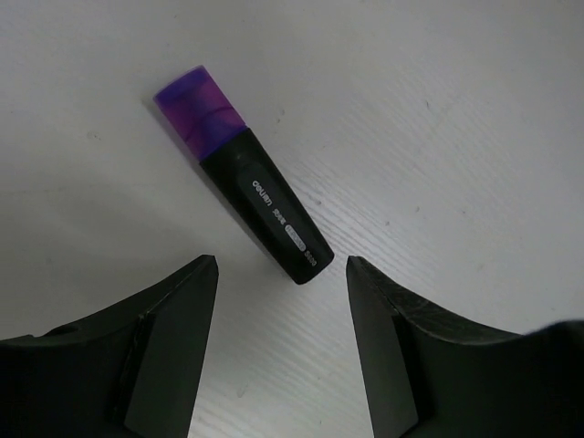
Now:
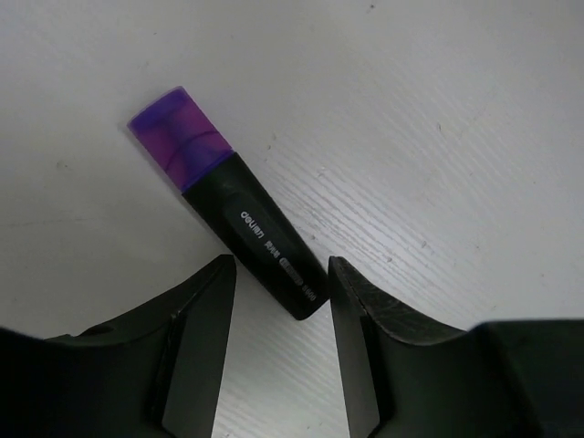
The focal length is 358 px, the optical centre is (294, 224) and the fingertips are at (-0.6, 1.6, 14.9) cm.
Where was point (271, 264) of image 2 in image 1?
[278, 230]
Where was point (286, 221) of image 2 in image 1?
[291, 192]
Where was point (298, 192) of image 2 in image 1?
[305, 162]
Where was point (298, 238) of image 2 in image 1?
[302, 209]
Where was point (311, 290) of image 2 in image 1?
[312, 256]
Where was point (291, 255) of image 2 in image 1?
[295, 223]
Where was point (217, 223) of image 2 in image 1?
[230, 190]
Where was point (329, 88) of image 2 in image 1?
[330, 69]
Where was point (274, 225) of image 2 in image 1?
[281, 195]
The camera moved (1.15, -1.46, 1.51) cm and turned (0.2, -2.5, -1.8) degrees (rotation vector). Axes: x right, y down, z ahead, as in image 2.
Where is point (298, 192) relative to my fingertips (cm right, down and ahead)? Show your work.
Match in image 1: (305, 162)
Lens distortion: small
Corrected for the turn = (305, 162) rotated by (-0.2, 2.5, 1.8) degrees = (323, 164)
Parallax in y = 164 - 192 = -28 px
Pixels from centre = 164 - 224 = -60 px
Depth = (focal length * move down - pixels from centre * move ahead) / parallax = (358 * (-1.46) - (-60) * 1.51) / (-28) = (-522.68 - (-90.6)) / (-28) = -432.08 / (-28) = 15.4 cm
Right of the camera = (x - centre x) * depth / focal length = (298 - 294) * 15.4 / 358 = 0.2 cm
Down from the camera = (y - centre y) * depth / focal length = (192 - 224) * 15.4 / 358 = -1.4 cm
From the fingertips = (right, down, depth) - fingertips = (0.2, -1.4, 15.4) - (-0.6, 1.6, 14.9) = (0.8, -3.0, 0.5) cm
Between the fingers? no
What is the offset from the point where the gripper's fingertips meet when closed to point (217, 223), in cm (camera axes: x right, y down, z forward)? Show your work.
Match in image 1: (230, 190)
Lens distortion: small
Corrected for the turn = (230, 190) rotated by (-0.2, 2.5, 1.8) degrees = (247, 190)
Parallax in y = 190 - 223 = -33 px
Pixels from centre = 190 - 224 = -34 px
Depth = (focal length * move down - pixels from centre * move ahead) / parallax = (358 * (-1.46) - (-34) * 1.51) / (-33) = (-522.68 - (-51.34)) / (-33) = -471.34 / (-33) = 14.3 cm
Right of the camera = (x - centre x) * depth / focal length = (217 - 294) * 14.3 / 358 = -3.1 cm
Down from the camera = (y - centre y) * depth / focal length = (223 - 224) * 14.3 / 358 = 0.0 cm
From the fingertips = (right, down, depth) - fingertips = (-3.1, 0.0, 14.3) - (-0.6, 1.6, 14.9) = (-2.5, -1.6, -0.6) cm
Between the fingers? maybe
